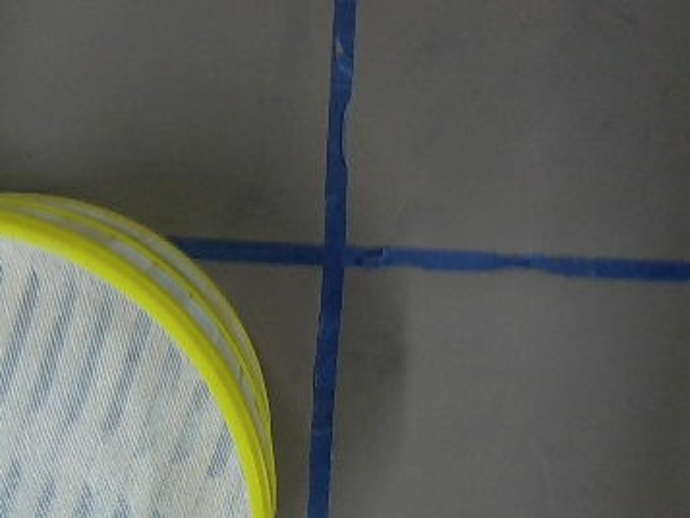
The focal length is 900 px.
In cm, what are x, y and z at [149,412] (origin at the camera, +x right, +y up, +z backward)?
(-7.2, -5.6, -32.5)

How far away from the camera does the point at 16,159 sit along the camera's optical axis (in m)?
0.396

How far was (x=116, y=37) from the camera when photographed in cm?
39.5

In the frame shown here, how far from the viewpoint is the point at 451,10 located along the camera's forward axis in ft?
1.338

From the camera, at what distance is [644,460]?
0.439 m

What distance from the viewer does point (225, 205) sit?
0.407 m

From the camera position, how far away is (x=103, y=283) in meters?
0.316

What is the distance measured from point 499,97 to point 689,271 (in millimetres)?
123

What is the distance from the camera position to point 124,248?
12.60 inches

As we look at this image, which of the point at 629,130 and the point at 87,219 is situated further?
the point at 629,130

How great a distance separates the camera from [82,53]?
0.394 m

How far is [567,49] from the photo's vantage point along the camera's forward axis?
1.361 feet

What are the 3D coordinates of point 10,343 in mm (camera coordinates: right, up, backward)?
(-120, -30, -319)

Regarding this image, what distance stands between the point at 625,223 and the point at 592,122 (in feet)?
0.162

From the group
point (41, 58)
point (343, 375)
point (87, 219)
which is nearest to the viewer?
point (87, 219)

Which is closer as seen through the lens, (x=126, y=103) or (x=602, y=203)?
(x=126, y=103)

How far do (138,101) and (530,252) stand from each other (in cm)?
19.1

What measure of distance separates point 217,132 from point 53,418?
0.485 feet

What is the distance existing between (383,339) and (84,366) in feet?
0.490

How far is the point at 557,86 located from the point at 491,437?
0.547ft

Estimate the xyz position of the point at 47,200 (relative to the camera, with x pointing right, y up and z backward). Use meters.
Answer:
(-0.125, 0.025, -0.375)

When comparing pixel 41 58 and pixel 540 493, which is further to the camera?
pixel 540 493

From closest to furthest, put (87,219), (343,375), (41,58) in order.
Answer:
(87,219)
(41,58)
(343,375)
